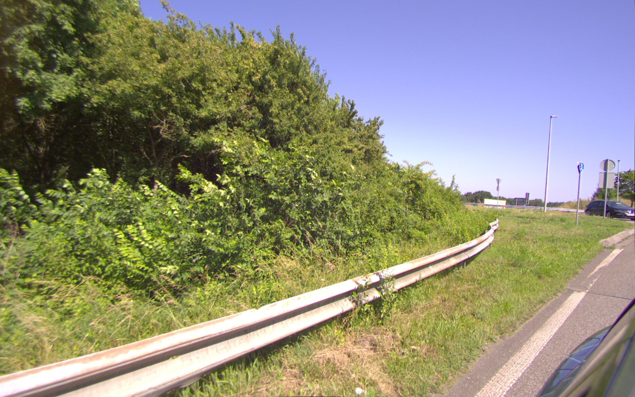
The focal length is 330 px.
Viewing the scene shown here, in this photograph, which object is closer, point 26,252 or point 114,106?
point 26,252

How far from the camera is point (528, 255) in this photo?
7018 mm

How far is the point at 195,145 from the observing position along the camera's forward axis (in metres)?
7.94

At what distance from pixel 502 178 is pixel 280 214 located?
3693 centimetres

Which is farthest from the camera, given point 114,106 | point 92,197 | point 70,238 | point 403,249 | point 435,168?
point 435,168

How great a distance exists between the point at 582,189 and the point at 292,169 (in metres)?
15.6

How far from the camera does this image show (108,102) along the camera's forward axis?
286 inches

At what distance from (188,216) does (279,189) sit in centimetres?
203

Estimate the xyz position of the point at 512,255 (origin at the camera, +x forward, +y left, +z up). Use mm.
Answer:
(7194, -4374, -1289)

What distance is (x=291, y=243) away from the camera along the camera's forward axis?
6.81 meters

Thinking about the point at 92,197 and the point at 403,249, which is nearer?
the point at 92,197

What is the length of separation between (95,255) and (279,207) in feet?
12.0

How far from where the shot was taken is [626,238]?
1212 centimetres

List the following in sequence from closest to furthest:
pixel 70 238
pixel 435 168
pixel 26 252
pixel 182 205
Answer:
pixel 26 252 < pixel 70 238 < pixel 182 205 < pixel 435 168

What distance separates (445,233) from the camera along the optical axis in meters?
11.6

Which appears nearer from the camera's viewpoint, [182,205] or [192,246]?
[192,246]

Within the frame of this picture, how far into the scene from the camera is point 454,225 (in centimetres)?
1171

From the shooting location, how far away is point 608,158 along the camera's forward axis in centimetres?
2088

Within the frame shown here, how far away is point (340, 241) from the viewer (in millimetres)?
7274

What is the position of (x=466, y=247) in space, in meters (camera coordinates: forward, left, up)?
(6.14, -2.87, -0.95)

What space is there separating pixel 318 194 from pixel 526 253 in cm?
492

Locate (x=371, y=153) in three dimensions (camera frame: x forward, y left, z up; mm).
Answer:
(21107, -3724, 2587)

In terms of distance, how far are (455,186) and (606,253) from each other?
551 inches
